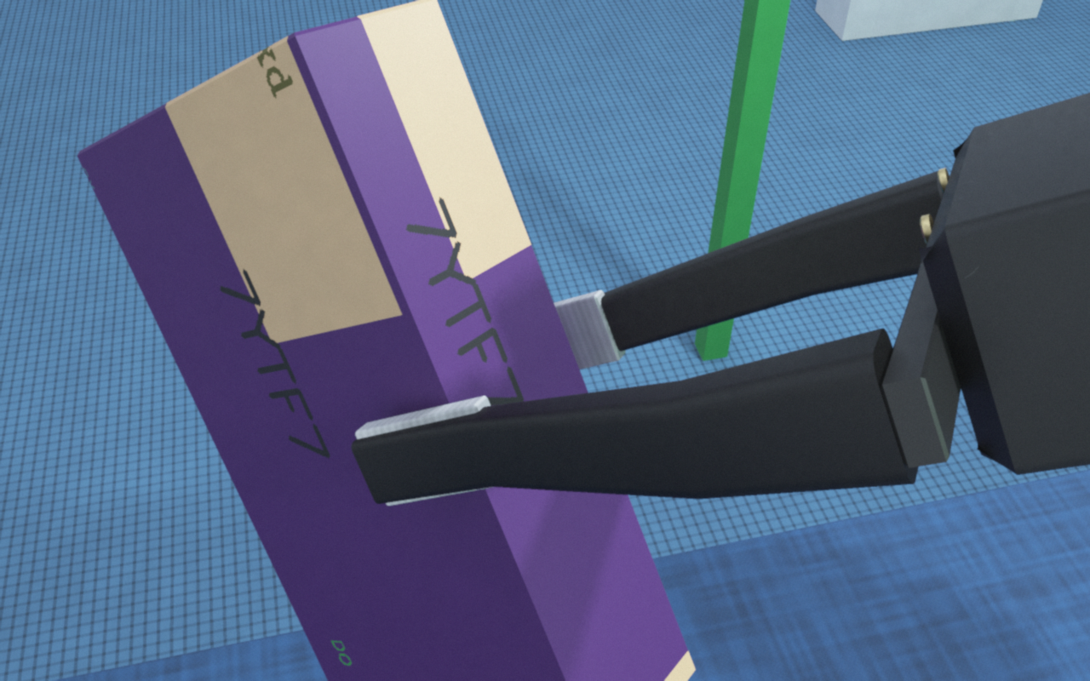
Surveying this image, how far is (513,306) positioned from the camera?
228 mm

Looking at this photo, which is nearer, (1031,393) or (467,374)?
(1031,393)

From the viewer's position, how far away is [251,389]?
9.84 inches

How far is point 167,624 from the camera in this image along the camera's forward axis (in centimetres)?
139.0

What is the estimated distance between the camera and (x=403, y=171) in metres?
0.209

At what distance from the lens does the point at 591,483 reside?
0.180 meters

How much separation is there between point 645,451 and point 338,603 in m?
0.129

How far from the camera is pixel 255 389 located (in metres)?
0.249

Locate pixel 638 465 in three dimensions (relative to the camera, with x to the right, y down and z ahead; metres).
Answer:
(0.015, 0.020, 0.170)

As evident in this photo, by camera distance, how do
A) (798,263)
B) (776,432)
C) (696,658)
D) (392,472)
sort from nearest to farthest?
(776,432) → (392,472) → (798,263) → (696,658)

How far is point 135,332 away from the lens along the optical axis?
1.786 metres

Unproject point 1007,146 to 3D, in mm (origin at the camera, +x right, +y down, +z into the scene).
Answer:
(81, -34, 186)

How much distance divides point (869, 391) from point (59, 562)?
1522 millimetres

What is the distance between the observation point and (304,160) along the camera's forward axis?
206 millimetres

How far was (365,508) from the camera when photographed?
242 mm

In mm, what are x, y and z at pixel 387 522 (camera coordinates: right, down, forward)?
(-35, 41, 239)

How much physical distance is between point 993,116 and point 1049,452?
2.362 metres

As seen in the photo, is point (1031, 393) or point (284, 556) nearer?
point (1031, 393)

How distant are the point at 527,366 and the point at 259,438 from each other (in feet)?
0.240

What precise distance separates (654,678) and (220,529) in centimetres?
135.5

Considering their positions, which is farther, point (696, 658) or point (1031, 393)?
point (696, 658)

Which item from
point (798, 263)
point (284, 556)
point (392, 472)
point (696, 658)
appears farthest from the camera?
point (696, 658)
